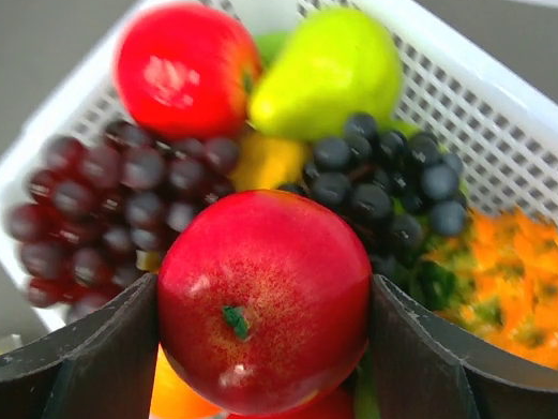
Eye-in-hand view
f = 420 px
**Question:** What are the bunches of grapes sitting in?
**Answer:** A white basket

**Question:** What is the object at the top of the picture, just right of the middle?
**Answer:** It is a pear, probably a toy one.

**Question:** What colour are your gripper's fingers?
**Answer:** Your gripper's fingers are black.

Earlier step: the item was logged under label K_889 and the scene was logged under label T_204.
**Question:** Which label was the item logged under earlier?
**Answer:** K_889

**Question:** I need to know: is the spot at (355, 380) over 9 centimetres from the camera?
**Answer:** Yes

